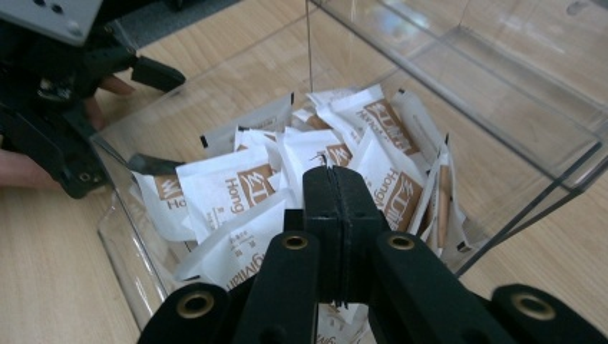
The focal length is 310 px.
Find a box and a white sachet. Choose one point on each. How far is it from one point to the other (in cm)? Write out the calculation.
Box: at (499, 63), depth ≈ 28.2 cm
White sachet: at (224, 182), depth ≈ 16.6 cm
Offset across the image ≈ 24.5 cm
Depth offset = 28.2 − 16.6 = 11.6 cm
Total distance = √(offset across the image² + depth offset²) = √(24.5² + 11.6²) = 27.1 cm
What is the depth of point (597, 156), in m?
0.113
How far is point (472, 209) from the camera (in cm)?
21.8
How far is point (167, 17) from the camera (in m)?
1.212
